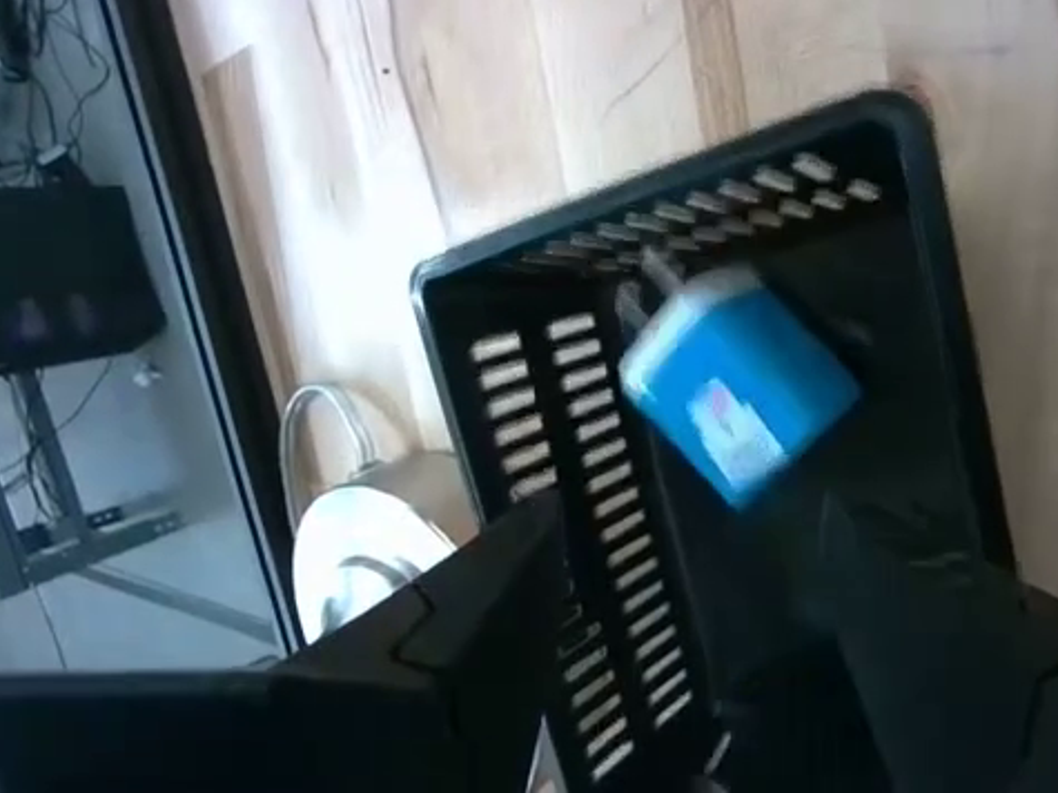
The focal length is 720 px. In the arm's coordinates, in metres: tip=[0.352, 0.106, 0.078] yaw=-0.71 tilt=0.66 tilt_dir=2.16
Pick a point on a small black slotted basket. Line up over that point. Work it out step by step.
Small black slotted basket: pixel (629, 486)
Spot straight below the gripper: (861, 434)
Gap right in the picture ~ -0.058 m
Gap up in the picture ~ -0.020 m
Picture right, in the arm's axes = (cos(yaw), sin(yaw)) = (cos(-0.71), sin(-0.71)) = (0.758, -0.652)
Picture up, in the arm's axes = (-sin(yaw), cos(yaw)) = (0.652, 0.758)
Move = gap right * picture right + gap up * picture up = -0.058 * (0.758, -0.652) + (-0.020) * (0.652, 0.758) = (-0.057, 0.023) m
Target = tip + move = (0.352, 0.106) + (-0.057, 0.023) = (0.295, 0.129) m
Distance to move = sqrt((-0.057)**2 + 0.023**2) = 0.061 m
Lined up to begin with (within 0.02 m)? 0.061 >= 0.02, so no
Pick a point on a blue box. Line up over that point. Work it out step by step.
Blue box: pixel (740, 393)
Spot straight below the gripper: (861, 434)
Gap right in the picture ~ -0.012 m
Gap up in the picture ~ 0.013 m
Picture right, in the arm's axes = (cos(yaw), sin(yaw)) = (cos(-0.71), sin(-0.71)) = (0.758, -0.652)
Picture up, in the arm's axes = (-sin(yaw), cos(yaw)) = (0.652, 0.758)
Move = gap right * picture right + gap up * picture up = -0.012 * (0.758, -0.652) + 0.013 * (0.652, 0.758) = (-0.001, 0.018) m
Target = tip + move = (0.352, 0.106) + (-0.001, 0.018) = (0.351, 0.124) m
Distance to move = sqrt((-0.001)**2 + 0.018**2) = 0.018 m
Lined up to begin with (within 0.02 m)? 0.018 < 0.02, so yes
